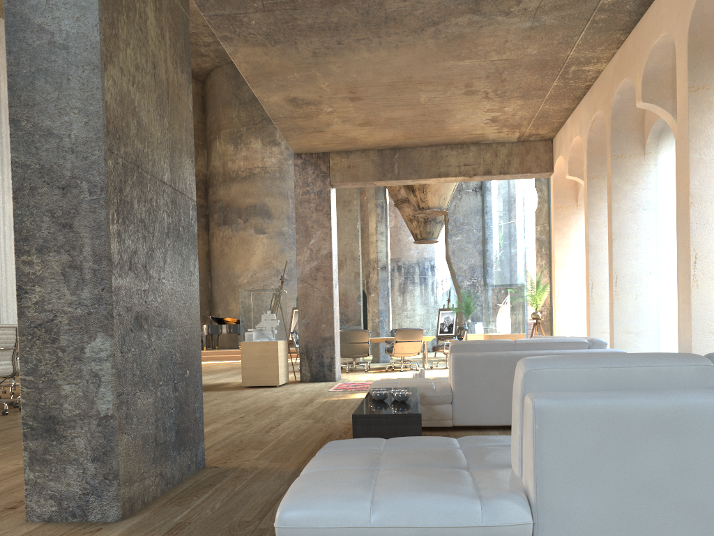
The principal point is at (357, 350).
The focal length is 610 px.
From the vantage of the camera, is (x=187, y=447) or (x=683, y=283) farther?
(x=683, y=283)

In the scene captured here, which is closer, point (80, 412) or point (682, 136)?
point (80, 412)

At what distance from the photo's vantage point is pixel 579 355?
177 centimetres

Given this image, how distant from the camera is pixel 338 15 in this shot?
5.88 metres

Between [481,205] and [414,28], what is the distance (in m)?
10.6

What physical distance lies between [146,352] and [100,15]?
1.50 m

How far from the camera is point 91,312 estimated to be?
2688 mm

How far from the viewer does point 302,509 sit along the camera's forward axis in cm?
165

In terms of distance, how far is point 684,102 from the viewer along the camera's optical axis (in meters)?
5.20

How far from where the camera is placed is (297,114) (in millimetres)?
8481

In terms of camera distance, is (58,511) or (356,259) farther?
(356,259)

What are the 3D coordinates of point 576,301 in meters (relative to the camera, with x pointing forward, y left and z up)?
(10.02, -3.60, 0.81)

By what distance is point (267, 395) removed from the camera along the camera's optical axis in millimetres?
8312

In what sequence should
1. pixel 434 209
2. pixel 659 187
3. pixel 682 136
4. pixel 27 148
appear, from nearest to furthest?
pixel 27 148
pixel 682 136
pixel 434 209
pixel 659 187

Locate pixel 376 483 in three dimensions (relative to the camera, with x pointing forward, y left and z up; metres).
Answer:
(1.79, -0.06, -0.39)

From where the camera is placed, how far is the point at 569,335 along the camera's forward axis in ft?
33.0

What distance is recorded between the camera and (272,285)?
24.1 meters

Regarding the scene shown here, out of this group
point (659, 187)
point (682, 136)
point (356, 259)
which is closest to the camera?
point (682, 136)

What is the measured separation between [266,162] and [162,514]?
22785 millimetres

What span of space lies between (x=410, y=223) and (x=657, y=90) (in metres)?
13.3

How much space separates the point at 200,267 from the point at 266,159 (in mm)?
5267

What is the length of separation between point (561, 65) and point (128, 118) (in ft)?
19.4

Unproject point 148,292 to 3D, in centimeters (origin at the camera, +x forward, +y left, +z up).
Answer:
(306, 104, 29)
